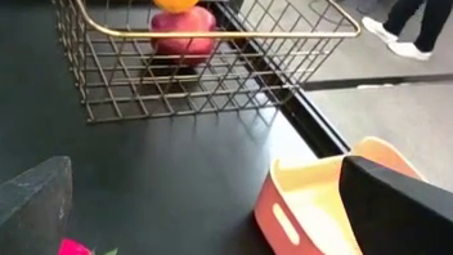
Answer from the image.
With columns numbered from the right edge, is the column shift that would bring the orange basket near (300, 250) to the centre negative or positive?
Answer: positive
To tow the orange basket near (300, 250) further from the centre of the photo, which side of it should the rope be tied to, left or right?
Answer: right
